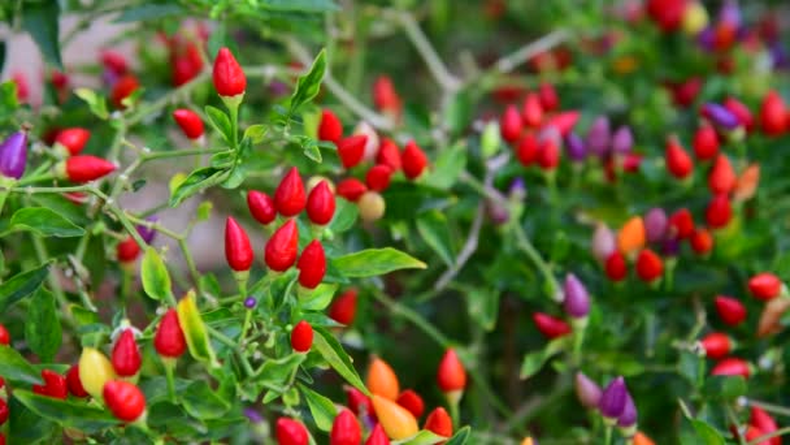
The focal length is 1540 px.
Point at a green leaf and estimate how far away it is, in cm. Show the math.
Pixel: (68, 411)
Endpoints: (14, 397), (118, 424)
Span in pixels = sqrt((118 - 14)**2 + (424 - 397)**2) = 107 px
True span ~ 3.8 cm
Distance = focal length * true span / span in pixels = 1540 * 3.8 / 107 = 54.7 cm
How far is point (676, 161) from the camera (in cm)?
76.5
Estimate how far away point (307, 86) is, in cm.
58.6
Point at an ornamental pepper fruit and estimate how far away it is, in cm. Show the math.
Pixel: (282, 247)
Endpoints: (274, 271), (293, 220)
Span in pixels = sqrt((293 - 274)**2 + (271 - 220)**2) = 54 px
True span ~ 2.0 cm
Distance = focal length * true span / span in pixels = 1540 * 2.0 / 54 = 57.0 cm
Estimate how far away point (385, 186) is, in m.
0.688
